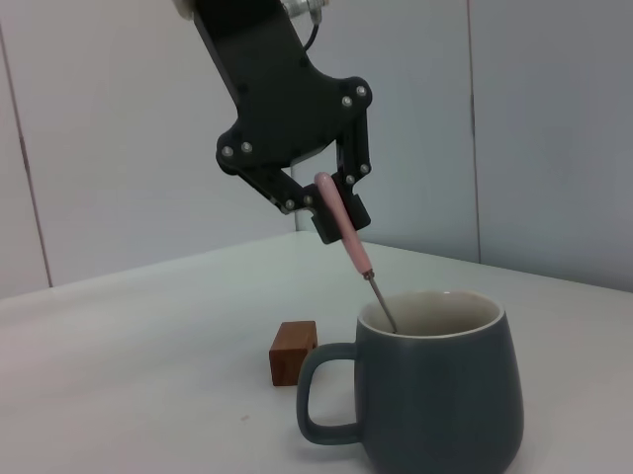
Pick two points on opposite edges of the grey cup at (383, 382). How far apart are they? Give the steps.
Physical size ~ 12.0 cm
Opposite edges: (298, 382), (519, 382)
Size in the image = 519 - 298 = 221 px
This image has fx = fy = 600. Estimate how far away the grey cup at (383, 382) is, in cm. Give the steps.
Depth = focal length * physical size / size in the image = 600 * 12.0 / 221 = 32.6 cm
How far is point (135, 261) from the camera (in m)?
0.89
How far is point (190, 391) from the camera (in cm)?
46.6
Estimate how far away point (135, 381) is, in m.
0.49
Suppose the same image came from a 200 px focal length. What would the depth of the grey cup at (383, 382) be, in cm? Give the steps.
Depth = focal length * physical size / size in the image = 200 * 12.0 / 221 = 10.9 cm
